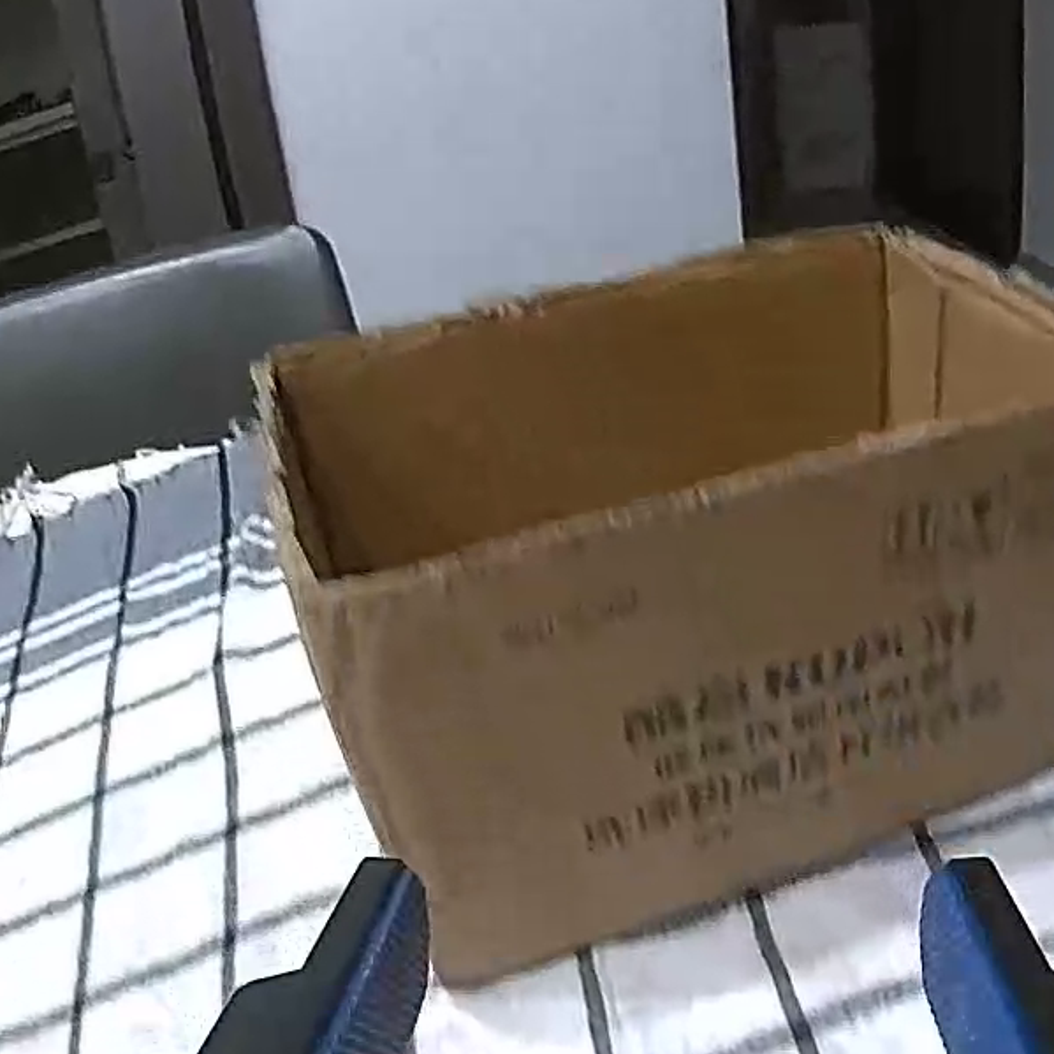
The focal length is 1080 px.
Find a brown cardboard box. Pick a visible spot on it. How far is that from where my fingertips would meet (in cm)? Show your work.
Where the fingertips would meet: at (672, 888), depth ≈ 13.1 cm
Brown cardboard box: at (709, 572), depth ≈ 25.1 cm
Ahead = object depth − fingertip depth = 25.1 − 13.1 = 12.0 cm
Right of the fingertips ≈ 0.8 cm
Down from the fingertips ≈ -4.3 cm
Total distance = √(ahead² + right² + down²) = √(12.0² + 0.8² + (-4.3)²) = 12.8 cm
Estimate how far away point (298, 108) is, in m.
1.213
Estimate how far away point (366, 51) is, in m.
1.196
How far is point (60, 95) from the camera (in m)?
2.743
